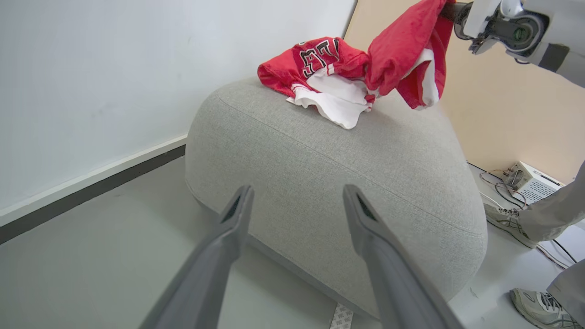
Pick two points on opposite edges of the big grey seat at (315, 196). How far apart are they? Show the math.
Real span ≈ 54.7 cm
Edges: (186, 182), (485, 216)
Span in the image = √((485 - 186)² + (216 - 182)²) = 301 px
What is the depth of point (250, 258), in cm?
52.5
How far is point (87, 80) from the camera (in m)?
0.39
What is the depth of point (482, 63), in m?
1.15
